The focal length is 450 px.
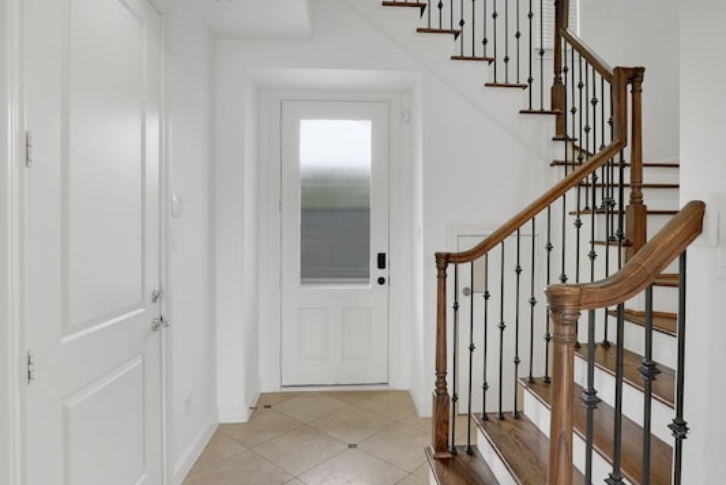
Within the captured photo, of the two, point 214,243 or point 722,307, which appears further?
point 214,243

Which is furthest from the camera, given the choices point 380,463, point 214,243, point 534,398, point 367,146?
point 367,146

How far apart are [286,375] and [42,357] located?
248 cm

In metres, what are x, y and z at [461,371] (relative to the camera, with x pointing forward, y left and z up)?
(3.23, -0.70, -0.91)

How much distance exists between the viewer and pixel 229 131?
3057mm

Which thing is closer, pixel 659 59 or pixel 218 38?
pixel 218 38

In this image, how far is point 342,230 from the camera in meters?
3.68

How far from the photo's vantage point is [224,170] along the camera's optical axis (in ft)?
10.1

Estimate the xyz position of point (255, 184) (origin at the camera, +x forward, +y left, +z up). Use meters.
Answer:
(3.49, 0.82, 0.45)

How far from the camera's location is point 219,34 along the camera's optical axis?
9.69 feet

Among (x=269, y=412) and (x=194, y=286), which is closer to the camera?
(x=194, y=286)

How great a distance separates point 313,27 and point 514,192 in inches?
70.5

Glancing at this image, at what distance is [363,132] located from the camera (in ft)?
12.0

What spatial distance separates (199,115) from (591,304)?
2.45 meters

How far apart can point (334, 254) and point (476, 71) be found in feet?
5.69

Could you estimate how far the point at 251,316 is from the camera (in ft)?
11.1

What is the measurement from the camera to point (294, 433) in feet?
9.62

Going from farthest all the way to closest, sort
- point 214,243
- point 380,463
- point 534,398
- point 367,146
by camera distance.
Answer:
point 367,146
point 214,243
point 380,463
point 534,398

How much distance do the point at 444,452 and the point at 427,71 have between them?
2383 millimetres

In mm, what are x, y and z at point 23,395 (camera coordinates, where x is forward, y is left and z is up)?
(1260, 914, -413)

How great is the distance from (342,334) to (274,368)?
60 centimetres

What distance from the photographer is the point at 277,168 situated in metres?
3.62

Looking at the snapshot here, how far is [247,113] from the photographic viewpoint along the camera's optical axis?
10.3ft
